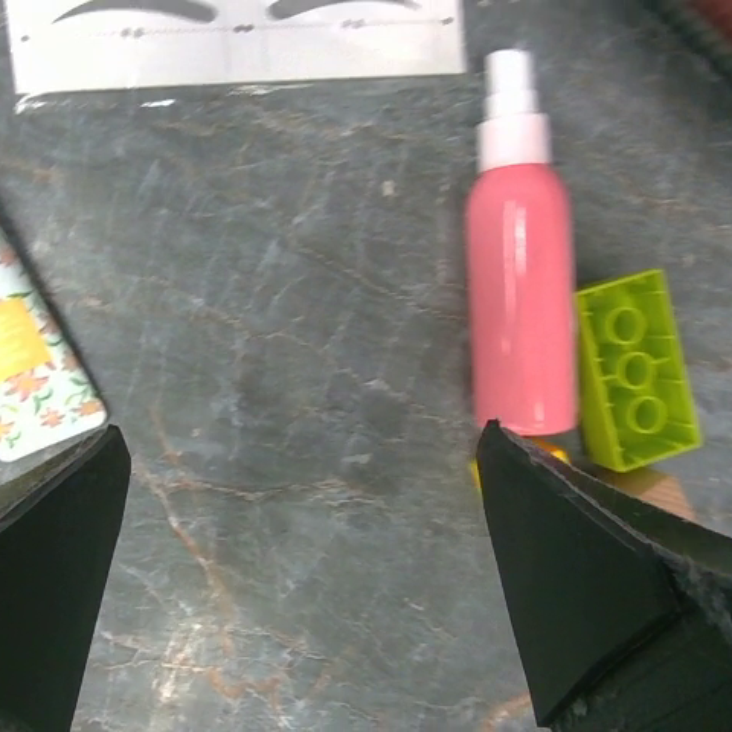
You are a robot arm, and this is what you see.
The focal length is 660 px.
(1) To drag the pink spray tube away from the green brick at column 638, row 400, should I pull it leftward in the picture?
A: yes
B: no
Solution: A: yes
(2) If y coordinates were measured upward from the bottom edge of the photo, which of the pink spray tube or the green brick at column 638, row 400 would have the smaller y?
A: the green brick
B: the pink spray tube
Solution: A: the green brick
(3) In a mirror-image copy of the picture, is the green brick at column 638, row 400 farther right than the pink spray tube?
A: no
B: yes
Solution: A: no
